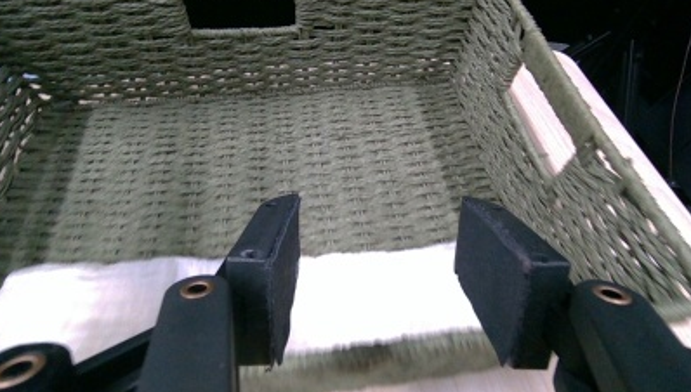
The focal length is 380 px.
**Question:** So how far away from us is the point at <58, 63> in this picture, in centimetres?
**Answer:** The depth is 29.4 cm.

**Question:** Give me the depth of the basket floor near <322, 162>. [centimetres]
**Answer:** I'd estimate 31.6 cm.

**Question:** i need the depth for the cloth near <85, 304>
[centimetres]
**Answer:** Depth: 22.1 cm.

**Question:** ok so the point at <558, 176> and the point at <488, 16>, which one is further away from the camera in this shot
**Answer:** The point at <488, 16>, I'd say.

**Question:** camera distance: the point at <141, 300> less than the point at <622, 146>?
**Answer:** Yes

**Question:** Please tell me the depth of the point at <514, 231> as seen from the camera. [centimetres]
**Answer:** Close to 8.2 cm.

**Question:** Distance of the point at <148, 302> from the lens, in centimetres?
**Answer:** 22.7 cm, roughly.

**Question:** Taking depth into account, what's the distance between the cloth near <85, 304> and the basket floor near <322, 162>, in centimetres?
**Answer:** roughly 18.9 cm

